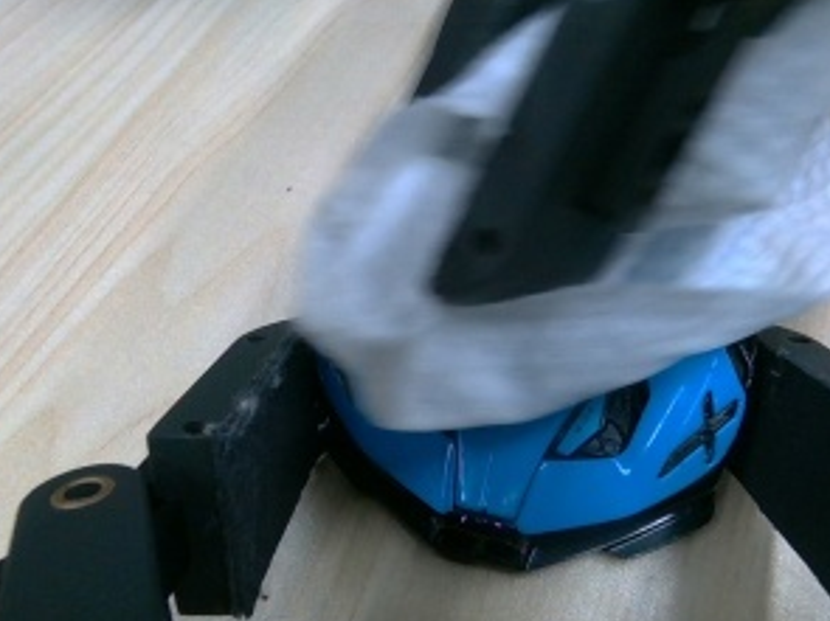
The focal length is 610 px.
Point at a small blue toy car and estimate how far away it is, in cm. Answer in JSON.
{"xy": [589, 479], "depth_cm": 7.6}
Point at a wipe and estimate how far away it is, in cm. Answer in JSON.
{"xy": [772, 234], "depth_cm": 7.3}
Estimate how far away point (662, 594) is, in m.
0.093
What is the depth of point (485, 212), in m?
0.062
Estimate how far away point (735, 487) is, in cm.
9.7
